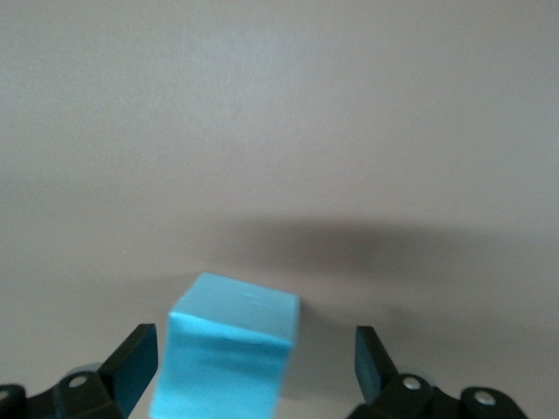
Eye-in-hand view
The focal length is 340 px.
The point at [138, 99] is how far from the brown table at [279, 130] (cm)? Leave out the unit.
9.2
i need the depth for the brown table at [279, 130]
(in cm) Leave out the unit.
20.7
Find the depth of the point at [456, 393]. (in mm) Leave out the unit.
219
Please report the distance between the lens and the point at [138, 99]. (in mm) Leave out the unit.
211
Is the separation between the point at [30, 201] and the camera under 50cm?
yes
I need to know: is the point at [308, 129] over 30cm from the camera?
no
